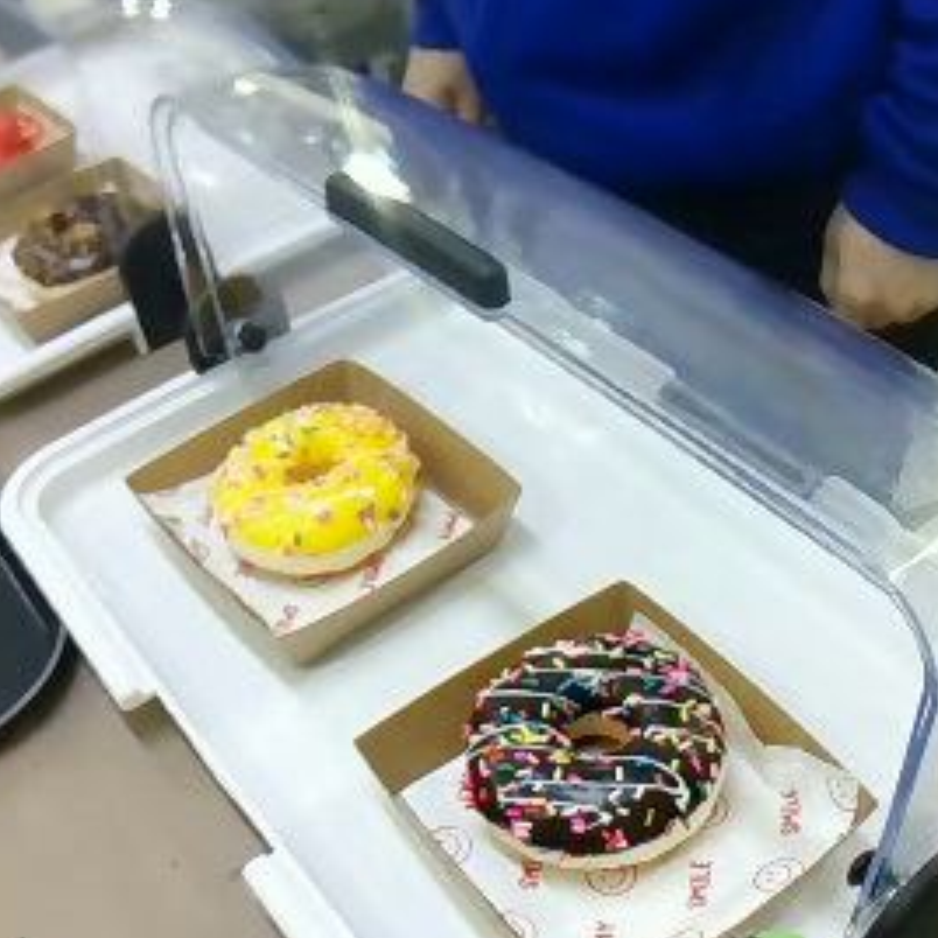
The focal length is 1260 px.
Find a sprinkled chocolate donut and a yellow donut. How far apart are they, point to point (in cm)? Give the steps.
Sprinkled chocolate donut: pixel (593, 740), depth ≈ 44.1 cm
Yellow donut: pixel (320, 484), depth ≈ 55.5 cm
Difference in the image plane ≈ 14.7 cm
Depth difference = 55.5 - 44.1 = 11.4 cm
Straight-line distance = sqrt(difference in the image plane^2 + depth difference^2) = sqrt(14.7^2 + 11.4^2) = 18.6 cm
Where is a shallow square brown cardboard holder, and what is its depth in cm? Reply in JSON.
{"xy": [460, 474], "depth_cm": 56.3}
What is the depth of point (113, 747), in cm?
51.2
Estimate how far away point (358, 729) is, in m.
0.500
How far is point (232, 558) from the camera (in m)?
0.561
